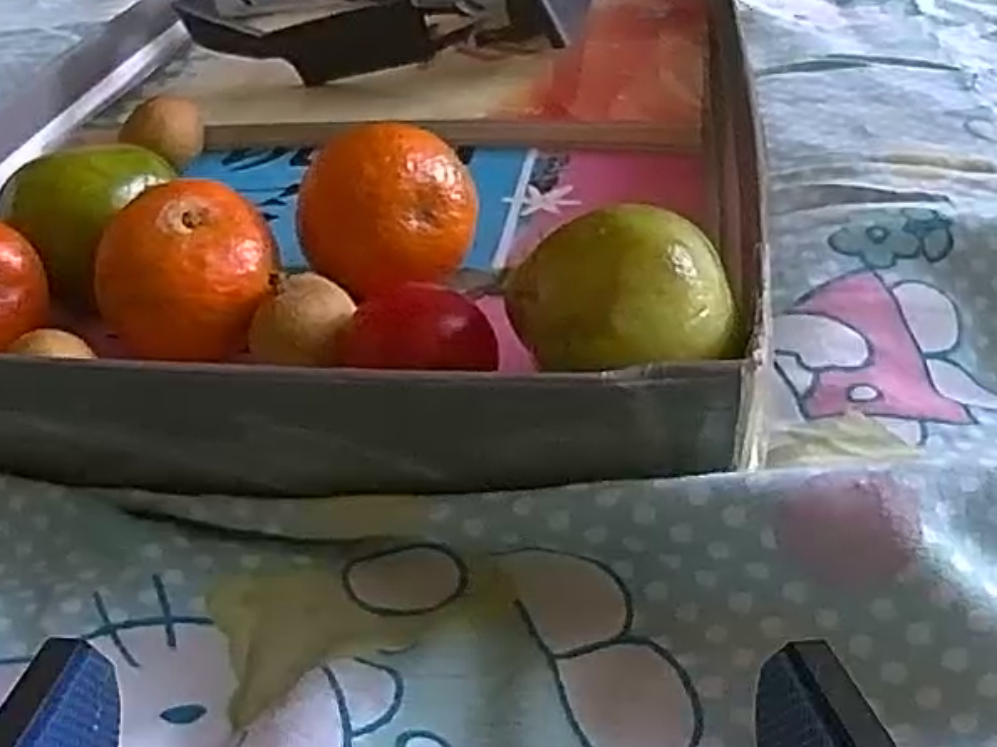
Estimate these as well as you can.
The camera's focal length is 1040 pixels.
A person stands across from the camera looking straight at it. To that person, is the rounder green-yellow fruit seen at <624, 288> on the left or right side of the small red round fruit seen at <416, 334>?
left
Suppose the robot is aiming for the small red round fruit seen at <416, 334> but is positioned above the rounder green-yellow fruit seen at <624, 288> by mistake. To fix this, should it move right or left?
left
